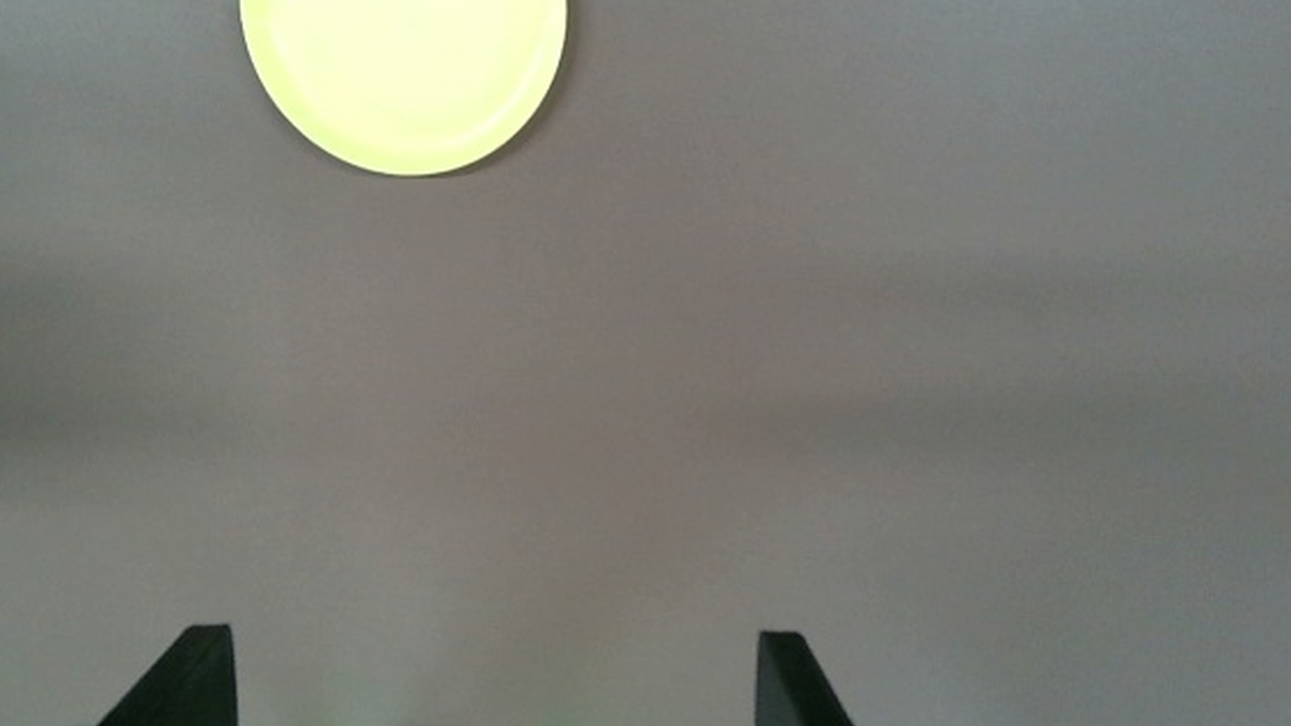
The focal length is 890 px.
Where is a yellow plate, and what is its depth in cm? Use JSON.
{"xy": [404, 8], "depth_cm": 51.2}
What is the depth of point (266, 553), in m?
0.624
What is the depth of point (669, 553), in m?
0.620
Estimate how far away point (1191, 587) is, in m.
0.624
